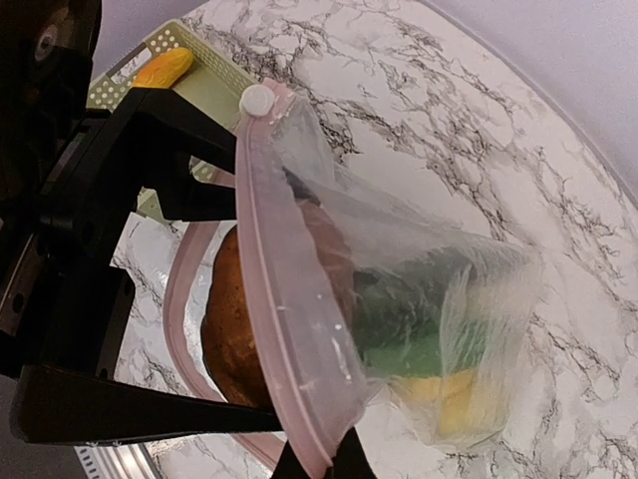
[INFO] the white slider camera depth (cm): 13.8
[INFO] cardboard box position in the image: cardboard box not visible
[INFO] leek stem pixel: can't see any leek stem
[INFO] the surface at (38, 199) ↔ the surface at (103, 90) distance (cm): 51.3
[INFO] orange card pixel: no orange card in this image
